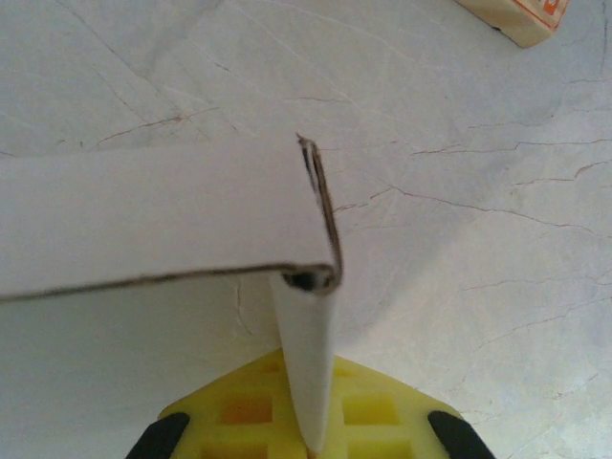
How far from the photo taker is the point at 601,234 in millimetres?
175

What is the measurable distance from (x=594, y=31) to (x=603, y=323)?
135 millimetres

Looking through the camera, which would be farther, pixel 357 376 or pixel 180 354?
pixel 180 354

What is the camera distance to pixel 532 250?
0.547 feet

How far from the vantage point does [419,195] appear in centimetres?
15.1

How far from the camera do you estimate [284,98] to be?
134 mm

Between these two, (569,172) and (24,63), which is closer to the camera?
(24,63)

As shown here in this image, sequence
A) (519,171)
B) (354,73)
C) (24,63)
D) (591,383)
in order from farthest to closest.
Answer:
1. (591,383)
2. (519,171)
3. (354,73)
4. (24,63)

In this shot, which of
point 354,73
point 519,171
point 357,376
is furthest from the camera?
point 519,171

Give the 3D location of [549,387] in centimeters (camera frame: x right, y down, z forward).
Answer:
(11.8, 7.5, 17.8)

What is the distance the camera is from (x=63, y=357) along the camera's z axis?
0.412 feet

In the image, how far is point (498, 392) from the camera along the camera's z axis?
0.17 m

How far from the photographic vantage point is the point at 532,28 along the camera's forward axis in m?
0.14

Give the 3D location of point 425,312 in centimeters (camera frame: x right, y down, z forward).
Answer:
(5.2, 3.4, 15.7)

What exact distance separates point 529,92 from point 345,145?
0.09 metres

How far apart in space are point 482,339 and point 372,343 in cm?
5.3

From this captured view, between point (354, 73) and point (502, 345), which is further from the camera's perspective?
point (502, 345)

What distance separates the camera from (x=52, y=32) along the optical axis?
0.378 ft

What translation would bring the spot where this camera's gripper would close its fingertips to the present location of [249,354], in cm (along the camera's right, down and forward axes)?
(-2.1, 1.1, 4.8)

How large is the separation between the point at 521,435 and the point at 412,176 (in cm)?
13.6

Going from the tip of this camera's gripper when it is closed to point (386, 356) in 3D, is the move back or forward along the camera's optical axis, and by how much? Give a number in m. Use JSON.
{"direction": "forward", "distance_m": 0.062}

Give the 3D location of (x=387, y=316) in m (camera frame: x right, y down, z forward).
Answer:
(0.035, 0.035, 0.153)

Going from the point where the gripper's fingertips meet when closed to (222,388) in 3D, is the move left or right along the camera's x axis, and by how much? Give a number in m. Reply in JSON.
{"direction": "left", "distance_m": 0.017}

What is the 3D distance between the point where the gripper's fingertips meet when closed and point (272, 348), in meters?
0.05

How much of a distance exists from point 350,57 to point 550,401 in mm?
182

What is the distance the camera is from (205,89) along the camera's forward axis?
12.7 centimetres

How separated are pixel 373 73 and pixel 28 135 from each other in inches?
4.68
